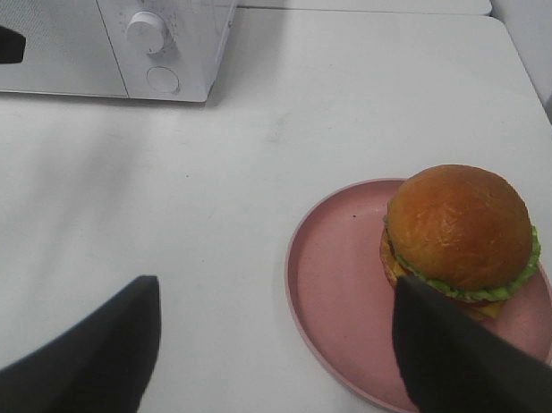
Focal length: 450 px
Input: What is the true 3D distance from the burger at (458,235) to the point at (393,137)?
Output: ~24.0 centimeters.
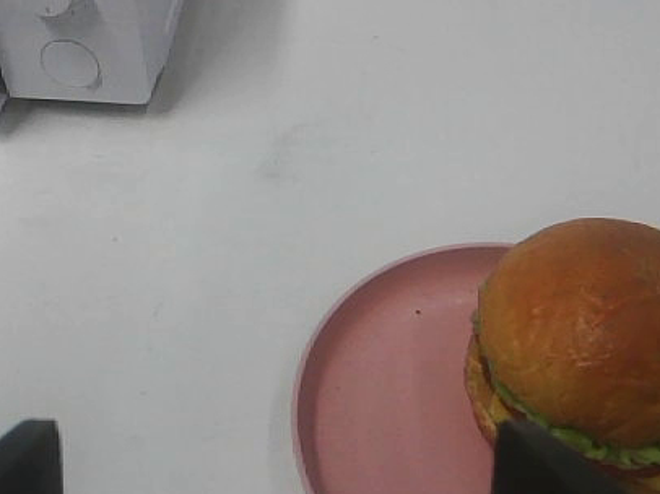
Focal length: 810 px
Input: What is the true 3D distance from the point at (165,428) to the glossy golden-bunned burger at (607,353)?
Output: ~20.5 centimeters.
